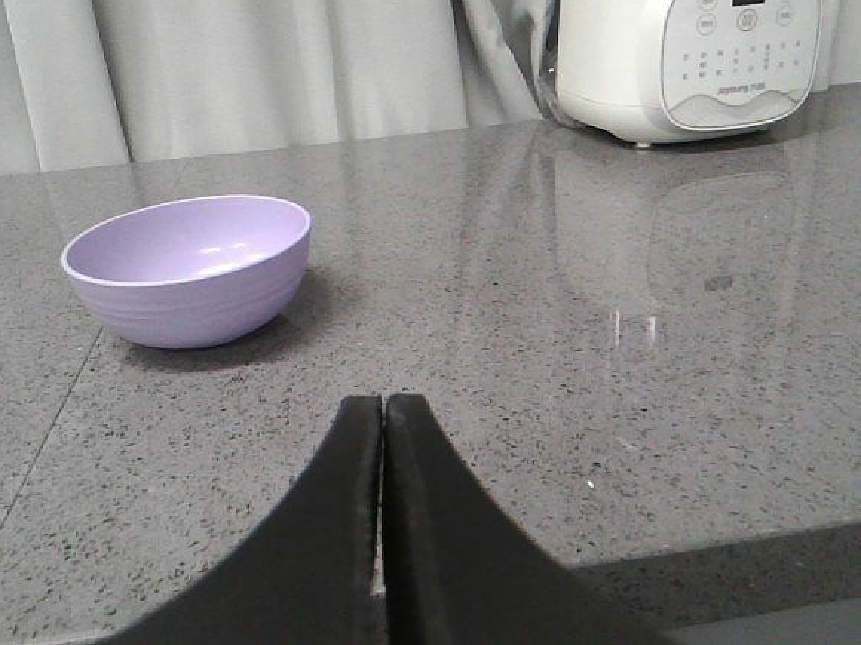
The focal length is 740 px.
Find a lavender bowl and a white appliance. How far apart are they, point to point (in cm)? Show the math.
Lavender bowl: at (134, 266), depth ≈ 44.6 cm
White appliance: at (688, 33), depth ≈ 62.5 cm
Offset across the image ≈ 45.0 cm
Depth offset = 62.5 − 44.6 = 17.9 cm
Distance = √(offset across the image² + depth offset²) = √(45.0² + 17.9²) = 48.4 cm
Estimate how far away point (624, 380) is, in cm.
34.8
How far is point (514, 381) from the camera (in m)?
0.353
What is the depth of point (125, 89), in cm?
80.3
